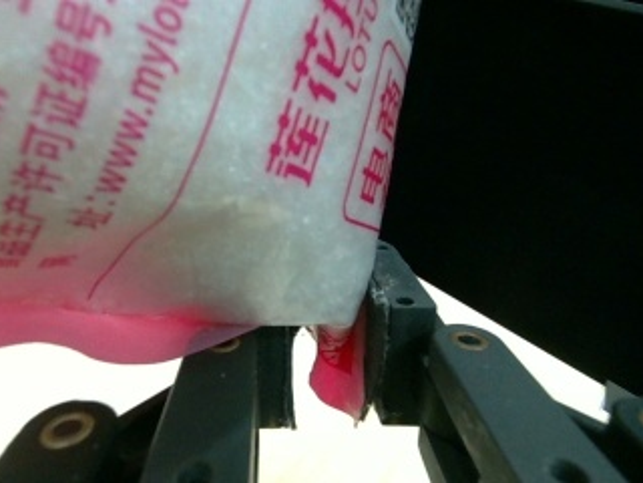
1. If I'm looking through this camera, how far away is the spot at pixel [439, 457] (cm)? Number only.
7.0
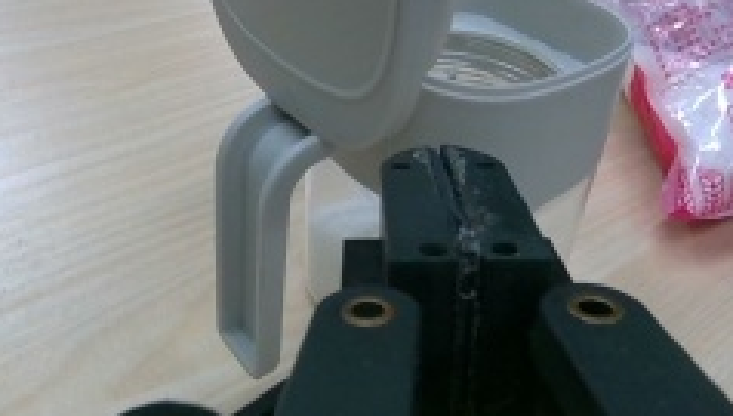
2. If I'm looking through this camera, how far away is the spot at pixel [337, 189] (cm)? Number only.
18.1
